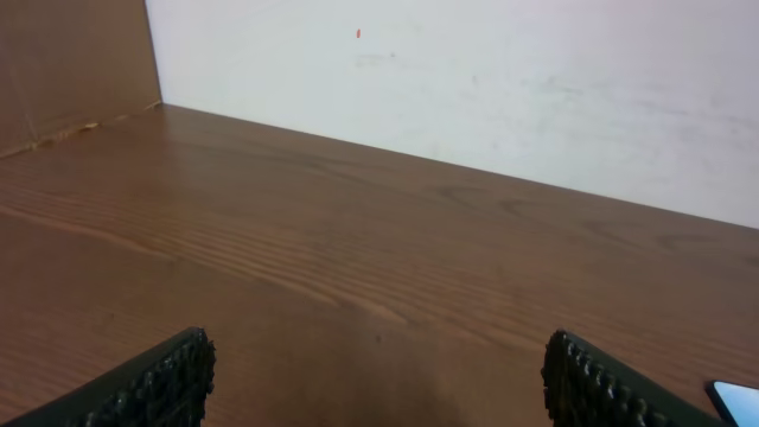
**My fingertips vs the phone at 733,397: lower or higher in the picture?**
The fingertips are higher in the picture.

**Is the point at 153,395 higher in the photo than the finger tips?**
No.

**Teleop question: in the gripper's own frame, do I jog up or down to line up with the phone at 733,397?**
The gripper should go down.

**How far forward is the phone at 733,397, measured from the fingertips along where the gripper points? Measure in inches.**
I'd say 5.1 inches.

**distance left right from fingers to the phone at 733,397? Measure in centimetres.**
Just about 26.6 centimetres to the right.

